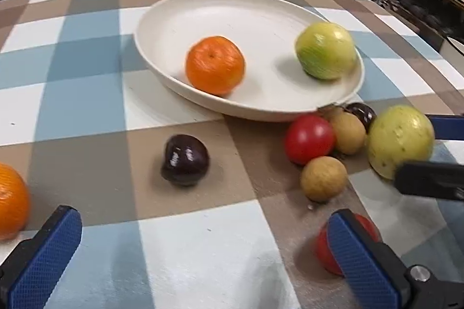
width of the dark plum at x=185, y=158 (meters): 0.027
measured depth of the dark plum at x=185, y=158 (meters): 0.167
